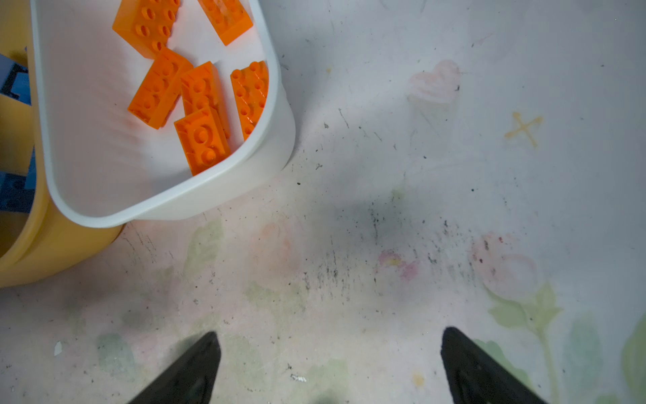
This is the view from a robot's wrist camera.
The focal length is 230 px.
**Give the horizontal offset in the image from the fingertips to the yellow container near (64,240). Measure in cm.**
left by 18.9 cm

**How much should the hand move in the plane at right angles to the fingers to point right at the white container near (119,177) in cm?**
left by 16.4 cm, up by 2.8 cm

**how far ahead along the gripper direction is the yellow container near (64,240)
Measure in cm.**
7.8 cm

**Give me the depth of the white container near (119,177). Measure in cm.**
18.2 cm

